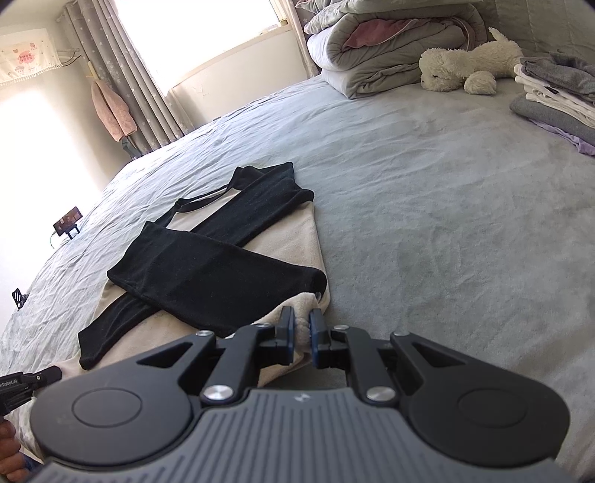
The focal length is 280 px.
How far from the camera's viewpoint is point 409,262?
21.7 cm

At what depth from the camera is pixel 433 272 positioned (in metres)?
0.200

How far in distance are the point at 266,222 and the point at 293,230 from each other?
4.5cm

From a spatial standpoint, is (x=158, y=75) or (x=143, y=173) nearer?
(x=143, y=173)

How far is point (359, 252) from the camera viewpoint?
24.9 cm

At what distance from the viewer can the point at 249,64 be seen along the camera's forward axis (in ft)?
6.954

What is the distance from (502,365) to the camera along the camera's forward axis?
0.124 meters

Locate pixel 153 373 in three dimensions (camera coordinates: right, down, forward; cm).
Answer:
(-3.8, 3.3, 5.9)

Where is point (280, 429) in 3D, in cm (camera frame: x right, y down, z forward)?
(-0.4, 3.6, 4.6)

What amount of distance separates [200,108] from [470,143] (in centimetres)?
266.2

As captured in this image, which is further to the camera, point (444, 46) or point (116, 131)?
point (116, 131)

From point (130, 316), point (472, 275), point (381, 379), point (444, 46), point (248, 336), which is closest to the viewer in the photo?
point (381, 379)

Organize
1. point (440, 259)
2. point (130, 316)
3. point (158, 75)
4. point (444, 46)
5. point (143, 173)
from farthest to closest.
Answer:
point (158, 75) > point (143, 173) > point (444, 46) > point (130, 316) > point (440, 259)

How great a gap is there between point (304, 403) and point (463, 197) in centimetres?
27.3

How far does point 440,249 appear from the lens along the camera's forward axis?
0.214 metres

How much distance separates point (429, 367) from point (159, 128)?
2.915m

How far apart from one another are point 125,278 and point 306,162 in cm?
36.2

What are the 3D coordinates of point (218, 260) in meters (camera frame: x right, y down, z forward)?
(-0.093, 0.016, 0.307)

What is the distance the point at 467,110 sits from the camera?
0.387 metres

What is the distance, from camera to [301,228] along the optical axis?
0.998 ft

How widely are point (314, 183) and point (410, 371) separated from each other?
34.5 cm

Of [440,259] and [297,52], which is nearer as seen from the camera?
[440,259]

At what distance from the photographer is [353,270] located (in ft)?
0.776
